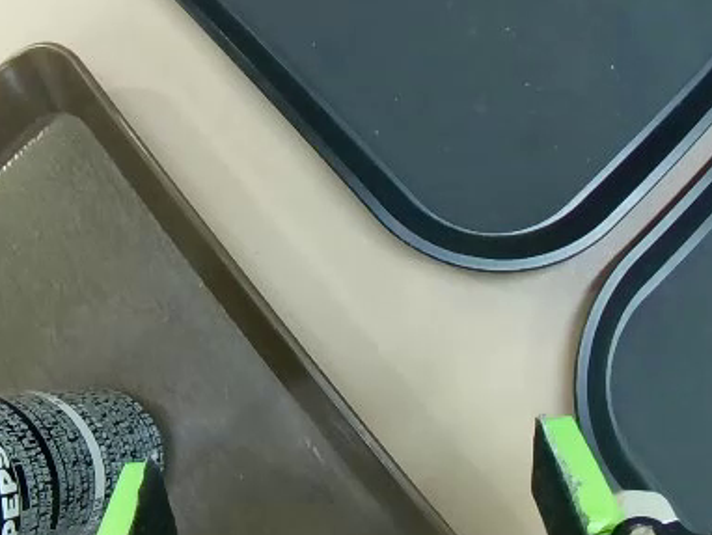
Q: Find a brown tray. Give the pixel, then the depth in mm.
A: (123, 273), 255 mm
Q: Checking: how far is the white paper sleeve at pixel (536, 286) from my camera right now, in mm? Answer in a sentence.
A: This photo doesn't show any white paper sleeve.
